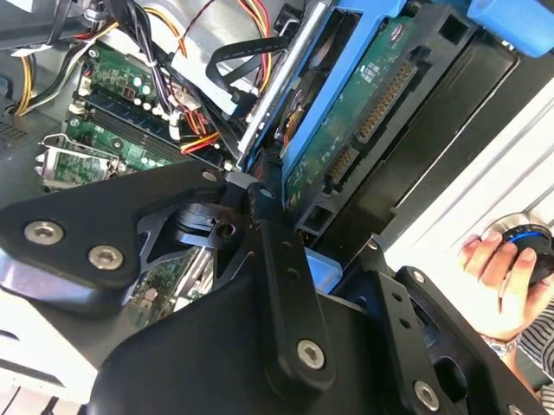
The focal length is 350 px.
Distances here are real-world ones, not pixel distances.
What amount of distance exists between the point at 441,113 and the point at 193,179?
0.072 m

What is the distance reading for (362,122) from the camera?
97 millimetres

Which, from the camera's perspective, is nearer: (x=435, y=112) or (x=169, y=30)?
(x=435, y=112)

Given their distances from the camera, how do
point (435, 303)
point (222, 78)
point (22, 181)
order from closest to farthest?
point (435, 303) → point (222, 78) → point (22, 181)

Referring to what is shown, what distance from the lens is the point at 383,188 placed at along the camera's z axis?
0.103m

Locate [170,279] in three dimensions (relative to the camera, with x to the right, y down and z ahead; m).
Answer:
(-0.134, 0.094, 0.436)

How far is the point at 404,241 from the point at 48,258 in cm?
41.0

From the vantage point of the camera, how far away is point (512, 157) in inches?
14.08

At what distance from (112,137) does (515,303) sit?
0.459 meters

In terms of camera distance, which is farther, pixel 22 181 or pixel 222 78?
pixel 22 181

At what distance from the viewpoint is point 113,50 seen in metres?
0.303

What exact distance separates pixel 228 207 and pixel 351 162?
0.135 feet

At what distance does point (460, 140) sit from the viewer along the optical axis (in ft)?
0.549

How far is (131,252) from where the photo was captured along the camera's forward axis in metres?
0.069

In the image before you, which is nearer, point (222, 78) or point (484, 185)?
point (222, 78)

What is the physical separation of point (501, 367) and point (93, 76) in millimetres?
352

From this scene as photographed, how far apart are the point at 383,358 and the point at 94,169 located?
0.360 meters

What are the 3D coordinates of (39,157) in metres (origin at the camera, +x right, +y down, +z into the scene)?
(-0.221, -0.045, 0.319)

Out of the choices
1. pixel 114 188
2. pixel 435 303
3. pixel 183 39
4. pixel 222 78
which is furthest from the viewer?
pixel 183 39

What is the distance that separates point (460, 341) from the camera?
94 mm

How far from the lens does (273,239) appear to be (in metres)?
0.090

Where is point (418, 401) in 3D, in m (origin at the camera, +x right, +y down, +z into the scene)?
(0.027, 0.037, 0.064)

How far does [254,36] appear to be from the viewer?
0.303 metres
